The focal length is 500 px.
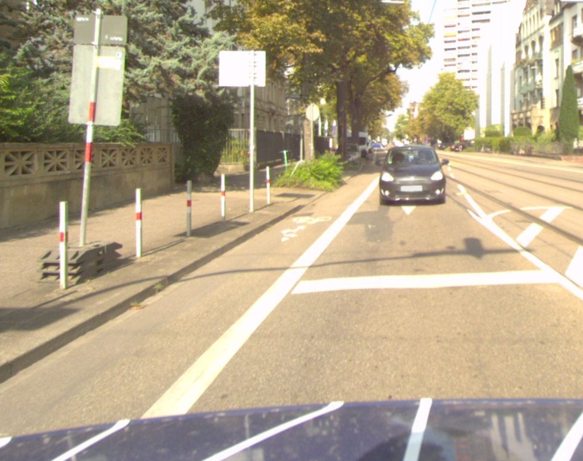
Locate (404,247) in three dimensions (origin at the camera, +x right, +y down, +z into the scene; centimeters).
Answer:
(183, 30, 801)

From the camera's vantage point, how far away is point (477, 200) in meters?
12.6

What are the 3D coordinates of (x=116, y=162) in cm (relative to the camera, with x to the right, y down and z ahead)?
(-375, -163, 1287)

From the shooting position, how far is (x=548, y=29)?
50365 millimetres

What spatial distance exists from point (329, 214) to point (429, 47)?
105ft

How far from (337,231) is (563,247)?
4477 millimetres

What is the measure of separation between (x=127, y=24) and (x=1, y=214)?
16.0 ft

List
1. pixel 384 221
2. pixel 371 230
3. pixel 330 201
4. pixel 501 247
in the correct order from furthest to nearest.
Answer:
pixel 330 201
pixel 384 221
pixel 371 230
pixel 501 247

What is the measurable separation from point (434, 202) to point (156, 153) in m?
7.59

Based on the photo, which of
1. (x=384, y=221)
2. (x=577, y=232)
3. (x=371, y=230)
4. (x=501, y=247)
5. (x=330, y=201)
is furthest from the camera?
(x=330, y=201)

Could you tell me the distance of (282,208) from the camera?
13.1m

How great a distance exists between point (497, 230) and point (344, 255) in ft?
9.47

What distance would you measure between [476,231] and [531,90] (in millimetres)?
58193

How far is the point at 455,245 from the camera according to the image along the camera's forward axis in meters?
7.77

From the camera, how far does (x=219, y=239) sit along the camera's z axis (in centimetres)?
934

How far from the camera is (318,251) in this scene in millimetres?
8522

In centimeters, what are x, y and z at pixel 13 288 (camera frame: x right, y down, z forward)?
(-292, 56, 685)

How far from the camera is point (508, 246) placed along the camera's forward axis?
735cm

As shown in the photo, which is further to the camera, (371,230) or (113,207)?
(113,207)

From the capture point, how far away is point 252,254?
8555mm

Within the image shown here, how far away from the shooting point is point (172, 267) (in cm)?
759

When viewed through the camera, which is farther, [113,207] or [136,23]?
[113,207]

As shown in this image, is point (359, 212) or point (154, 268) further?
point (359, 212)
